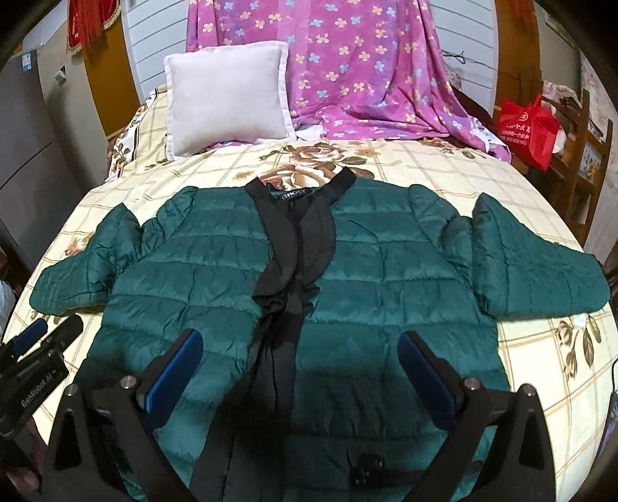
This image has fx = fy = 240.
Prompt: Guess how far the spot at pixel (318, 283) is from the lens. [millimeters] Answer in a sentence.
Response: In camera coordinates, the spot at pixel (318, 283) has a depth of 229 mm.

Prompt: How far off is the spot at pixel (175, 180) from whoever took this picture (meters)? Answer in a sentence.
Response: The spot at pixel (175, 180) sits 0.487 m from the camera.

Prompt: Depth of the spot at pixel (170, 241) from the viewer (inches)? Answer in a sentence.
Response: From where the picture was taken, the spot at pixel (170, 241) is about 11.3 in away.

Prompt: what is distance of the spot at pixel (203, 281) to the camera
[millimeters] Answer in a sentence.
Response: The spot at pixel (203, 281) sits 241 mm from the camera.

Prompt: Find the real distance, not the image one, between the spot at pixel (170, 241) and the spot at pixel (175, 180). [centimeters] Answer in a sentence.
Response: Going straight from the spot at pixel (170, 241) to the spot at pixel (175, 180) covers 28.9 cm.

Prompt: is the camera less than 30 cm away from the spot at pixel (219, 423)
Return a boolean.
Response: True

